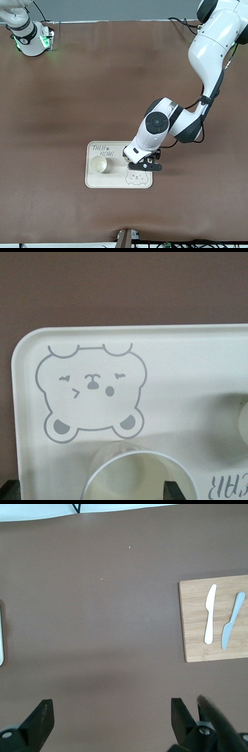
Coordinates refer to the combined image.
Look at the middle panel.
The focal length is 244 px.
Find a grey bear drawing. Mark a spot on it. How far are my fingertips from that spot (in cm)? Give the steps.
Where the fingertips would meet: pixel (92, 494), depth ≈ 16.4 cm
Grey bear drawing: pixel (90, 391), depth ≈ 22.8 cm
Ahead = object depth - fingertip depth = 22.8 - 16.4 = 6.4 cm
Right of the fingertips ≈ -0.5 cm
Down from the fingertips ≈ -7.2 cm
Total distance = √(ahead² + right² + down²) = √(6.4² + (-0.5)² + (-7.2)²) = 9.6 cm
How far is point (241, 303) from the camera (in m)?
0.242
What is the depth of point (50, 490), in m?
0.226
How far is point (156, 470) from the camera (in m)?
0.220
